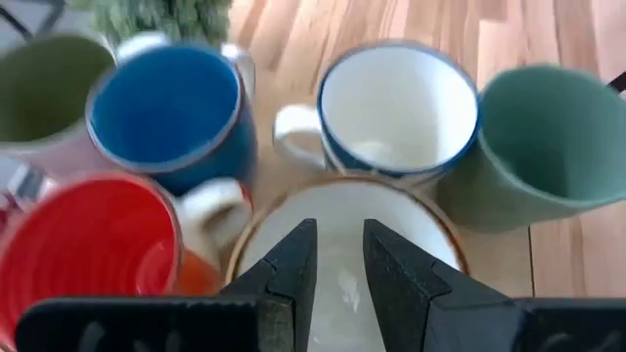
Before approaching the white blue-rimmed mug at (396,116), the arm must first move 3.7 centimetres right and 2.7 centimetres up.
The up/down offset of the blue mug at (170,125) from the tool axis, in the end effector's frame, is 1.6 centimetres up.
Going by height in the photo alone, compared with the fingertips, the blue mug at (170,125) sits higher.
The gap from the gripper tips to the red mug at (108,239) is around 15.6 centimetres.
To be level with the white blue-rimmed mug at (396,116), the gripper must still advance 8.7 centimetres.
